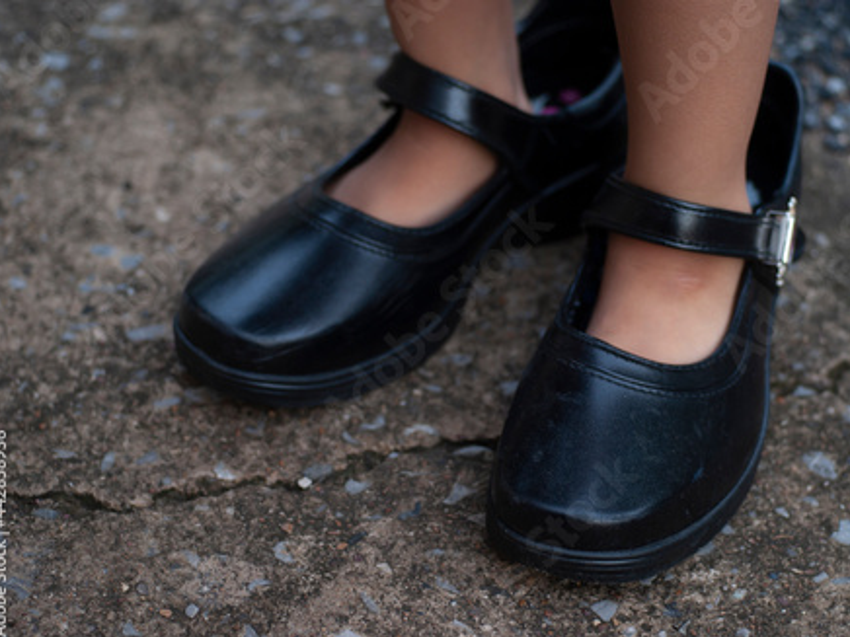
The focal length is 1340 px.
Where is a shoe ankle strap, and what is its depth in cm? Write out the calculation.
Pixel: (700, 226)
Edges: (593, 205), (802, 246)
Size in the image = sqrt((802 - 593)^2 + (246 - 205)^2) = 213 px
True size: about 5.7 cm
Depth = focal length * true size / size in the image = 1340 * 5.7 / 213 = 35.9 cm
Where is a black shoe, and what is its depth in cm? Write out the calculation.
Pixel: (636, 415)
Edges: (562, 575), (796, 80)
Size in the image = sqrt((796 - 562)^2 + (575 - 80)^2) = 548 px
True size: about 14.2 cm
Depth = focal length * true size / size in the image = 1340 * 14.2 / 548 = 34.7 cm
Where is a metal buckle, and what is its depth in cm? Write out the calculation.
Pixel: (784, 238)
Edges: (780, 287), (790, 197)
Size in the image = sqrt((790 - 780)^2 + (287 - 197)^2) = 91 px
True size: about 2.5 cm
Depth = focal length * true size / size in the image = 1340 * 2.5 / 91 = 36.8 cm
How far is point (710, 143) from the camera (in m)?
0.344
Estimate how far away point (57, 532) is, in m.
0.356
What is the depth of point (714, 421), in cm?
35.3
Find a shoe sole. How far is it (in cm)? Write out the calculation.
Pixel: (420, 339)
Edges: (236, 398), (611, 168)
Size in the image = sqrt((611 - 236)^2 + (398 - 168)^2) = 440 px
True size: about 12.9 cm
Depth = focal length * true size / size in the image = 1340 * 12.9 / 440 = 39.3 cm
